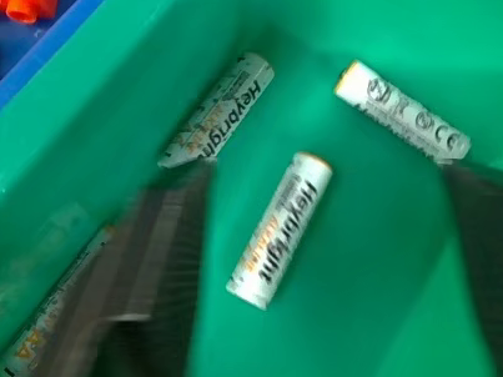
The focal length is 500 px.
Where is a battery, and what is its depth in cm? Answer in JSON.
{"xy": [263, 262], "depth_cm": 15.6}
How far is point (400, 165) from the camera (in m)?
0.179
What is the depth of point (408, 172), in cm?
17.9
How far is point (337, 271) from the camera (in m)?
0.165
